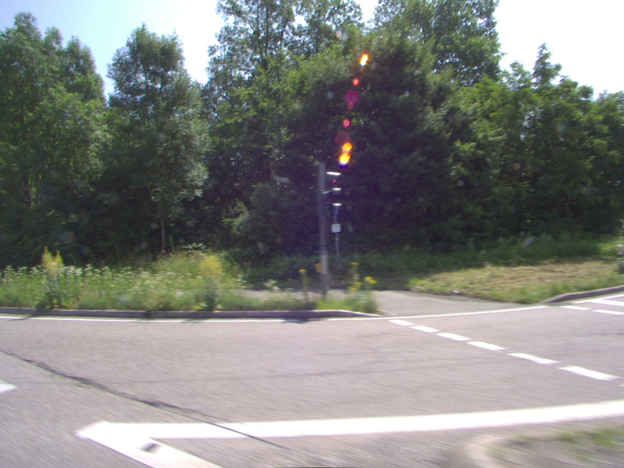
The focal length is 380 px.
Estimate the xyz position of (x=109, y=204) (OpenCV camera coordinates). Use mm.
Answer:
(-9310, -1323, 17776)

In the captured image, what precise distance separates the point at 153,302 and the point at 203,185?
35.1ft

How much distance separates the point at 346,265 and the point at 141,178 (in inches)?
371

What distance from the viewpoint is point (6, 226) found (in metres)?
22.0

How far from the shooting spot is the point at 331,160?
739 inches

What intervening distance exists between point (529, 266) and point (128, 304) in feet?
49.3

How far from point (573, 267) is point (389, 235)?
732cm

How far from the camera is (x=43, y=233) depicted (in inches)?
709

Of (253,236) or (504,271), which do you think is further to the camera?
(253,236)

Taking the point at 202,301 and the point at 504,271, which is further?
the point at 504,271

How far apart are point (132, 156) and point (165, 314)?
1108cm

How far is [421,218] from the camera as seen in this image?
18376 millimetres

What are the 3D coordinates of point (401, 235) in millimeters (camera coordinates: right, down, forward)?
(4121, 81, 17537)

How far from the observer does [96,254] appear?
58.5 feet

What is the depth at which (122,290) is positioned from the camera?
9.06 metres

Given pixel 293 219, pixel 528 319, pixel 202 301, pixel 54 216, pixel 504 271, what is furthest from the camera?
pixel 54 216

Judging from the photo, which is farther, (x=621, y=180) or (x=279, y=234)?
(x=621, y=180)

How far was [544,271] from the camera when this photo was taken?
1392cm

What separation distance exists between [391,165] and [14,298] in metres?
13.5

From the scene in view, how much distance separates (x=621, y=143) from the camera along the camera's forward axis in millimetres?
21878

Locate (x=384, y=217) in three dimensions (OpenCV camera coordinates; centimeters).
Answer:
(323, -73, 1700)

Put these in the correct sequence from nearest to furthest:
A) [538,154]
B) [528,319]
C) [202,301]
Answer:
[528,319]
[202,301]
[538,154]

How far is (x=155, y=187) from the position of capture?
19.9 metres
